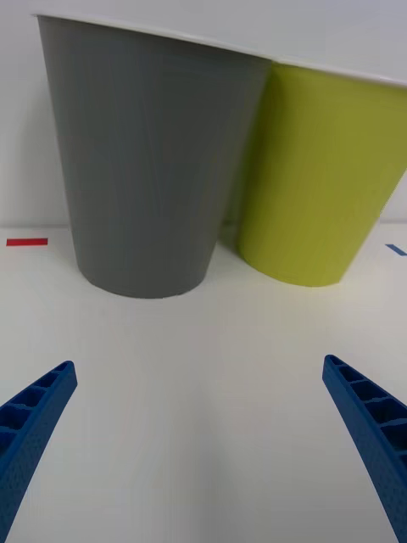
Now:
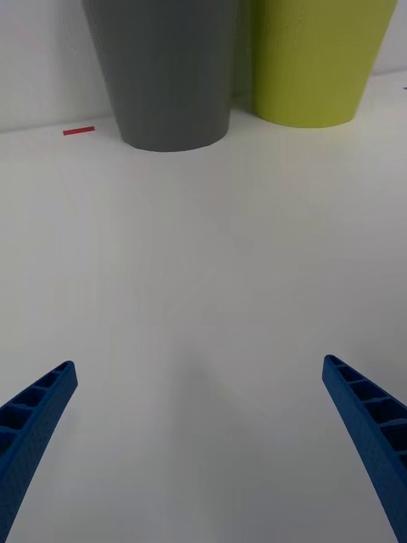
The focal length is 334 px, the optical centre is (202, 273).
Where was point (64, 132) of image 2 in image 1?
[7, 241]
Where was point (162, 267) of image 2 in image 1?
out of view
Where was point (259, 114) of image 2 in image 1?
[245, 257]
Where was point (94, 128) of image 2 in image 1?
[46, 241]
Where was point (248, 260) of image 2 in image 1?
out of view
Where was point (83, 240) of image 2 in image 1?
out of view
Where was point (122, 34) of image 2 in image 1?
[94, 171]
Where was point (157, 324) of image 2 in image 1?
out of view
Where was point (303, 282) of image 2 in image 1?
out of view
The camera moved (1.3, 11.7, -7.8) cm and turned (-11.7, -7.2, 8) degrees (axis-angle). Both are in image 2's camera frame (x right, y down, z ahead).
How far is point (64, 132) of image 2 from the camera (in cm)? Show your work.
In image 1: (7, 241)
Lens distortion: small
With the camera's turn undone = (7, 241) rotated by (11.7, 7.2, -8) degrees = (48, 199)
Disparity in y = 199 - 132 = 67 px
Pixels from centre = 199 - 273 = -74 px
Depth = (focal length × move down - pixels from centre × move ahead) / disparity = (334 × 11.7 - (-74) × (-7.8)) / 67 = (3907.8 - 577.2) / 67 = 3330.6 / 67 = 49.7 cm
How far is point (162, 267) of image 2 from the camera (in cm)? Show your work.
In image 1: out of view, so can't triangulate
Depth ≈ 26.9 cm
